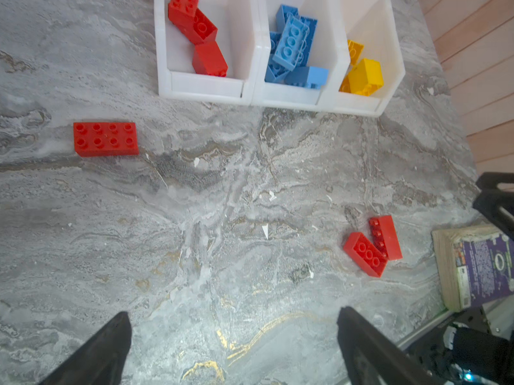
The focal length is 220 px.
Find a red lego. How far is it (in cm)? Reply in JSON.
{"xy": [100, 139], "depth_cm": 24.2}
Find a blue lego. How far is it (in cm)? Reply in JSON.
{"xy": [290, 47], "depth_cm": 29.5}
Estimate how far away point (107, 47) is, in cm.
28.2
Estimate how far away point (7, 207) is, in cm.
22.7
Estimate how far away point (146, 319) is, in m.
0.25
